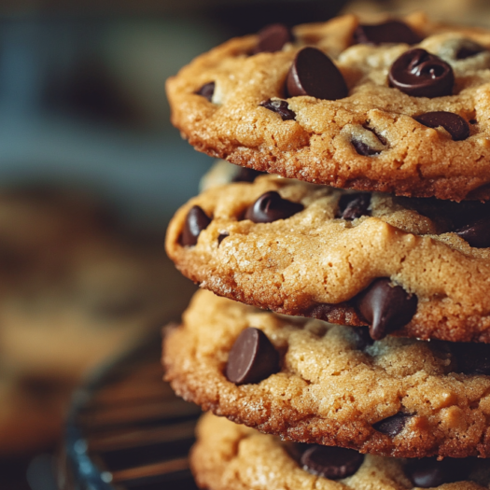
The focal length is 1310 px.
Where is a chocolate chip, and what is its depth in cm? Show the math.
Location: (385, 34)
Opposite edges: (355, 33), (421, 37)
Span in pixels = sqrt((421 - 355)^2 + (37 - 33)^2) = 66 px
Physical span: about 1.2 cm
Distance from the camera = focal length * physical span / span in pixels = 1310 * 1.2 / 66 = 23.8 cm
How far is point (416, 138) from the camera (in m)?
0.197
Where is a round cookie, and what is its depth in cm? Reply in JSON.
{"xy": [421, 259], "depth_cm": 19.9}
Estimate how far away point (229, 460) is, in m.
0.230
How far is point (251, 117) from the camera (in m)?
0.206
